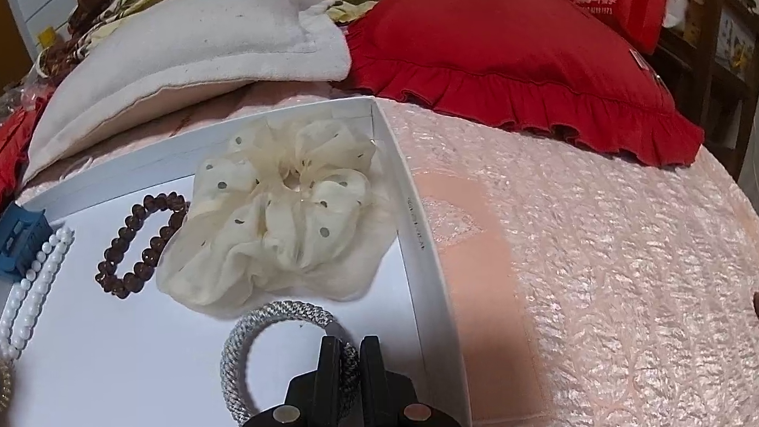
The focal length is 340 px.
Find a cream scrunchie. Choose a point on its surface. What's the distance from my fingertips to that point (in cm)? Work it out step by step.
Where the fingertips would meet: at (344, 354), depth: about 12.9 cm
Cream scrunchie: at (291, 207), depth: about 14.2 cm
Ahead = object depth - fingertip depth = 14.2 - 12.9 = 1.3 cm
Right of the fingertips: about -2.3 cm
Down from the fingertips: about -5.9 cm
Total distance = sqrt(ahead^2 + right^2 + down^2) = sqrt(1.3^2 + (-2.3)^2 + (-5.9)^2) = 6.5 cm
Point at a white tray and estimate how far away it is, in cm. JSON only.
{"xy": [112, 375], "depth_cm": 13.9}
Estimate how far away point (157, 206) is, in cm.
20.2
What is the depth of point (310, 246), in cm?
13.9
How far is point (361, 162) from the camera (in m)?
0.164
